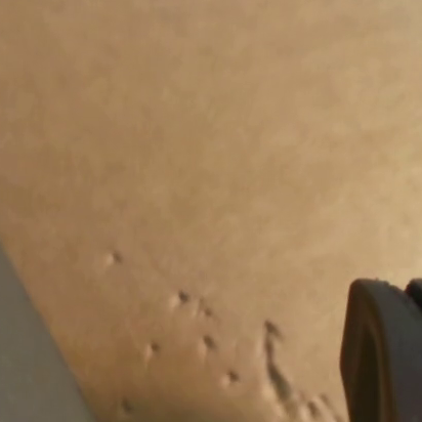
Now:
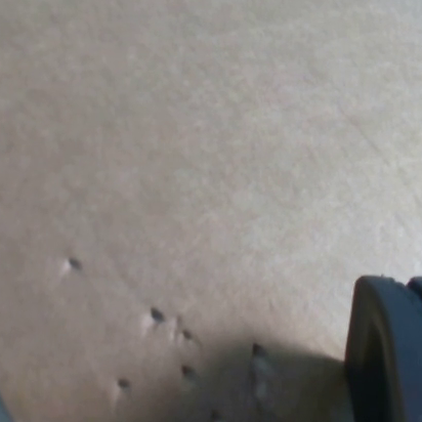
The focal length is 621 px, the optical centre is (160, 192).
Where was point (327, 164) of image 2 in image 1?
[338, 175]
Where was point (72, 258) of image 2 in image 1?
[115, 253]
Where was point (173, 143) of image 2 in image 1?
[200, 162]
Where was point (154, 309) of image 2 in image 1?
[181, 293]
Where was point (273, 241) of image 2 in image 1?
[286, 239]
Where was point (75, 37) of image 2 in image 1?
[119, 82]
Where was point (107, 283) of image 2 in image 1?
[143, 272]
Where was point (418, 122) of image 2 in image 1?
out of view
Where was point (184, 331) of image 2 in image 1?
[206, 309]
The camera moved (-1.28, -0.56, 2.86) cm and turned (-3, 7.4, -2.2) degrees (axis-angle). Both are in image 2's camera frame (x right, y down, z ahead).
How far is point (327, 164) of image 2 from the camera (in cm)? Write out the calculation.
Same point in image 1: (338, 175)
Lens distortion: small
With the camera's turn undone = (338, 175) rotated by (3, -7.4, 2.2) degrees = (255, 148)
Shift in x = 255 − 327 = -72 px
Pixels from centre = 255 − 160 = 95 px
Depth = (focal length × move right − pixels from centre × move ahead) ÷ shift = (621 × (-1.28) − 95 × 2.86) ÷ (-72) = (-794.88 − 271.7) ÷ (-72) = -1066.58 ÷ (-72) = 14.8 cm
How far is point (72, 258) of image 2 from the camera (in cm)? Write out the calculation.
Same point in image 1: (115, 253)
Lens distortion: small
With the camera's turn undone = (115, 253) rotated by (3, -7.4, 2.2) degrees = (32, 218)
Shift in x = 32 − 72 = -40 px
Pixels from centre = 32 − 160 = -128 px
Depth = (focal length × move right − pixels from centre × move ahead) ÷ shift = (621 × (-1.28) − (-128) × 2.86) ÷ (-40) = (-794.88 − (-366.08)) ÷ (-40) = -428.8 ÷ (-40) = 10.7 cm
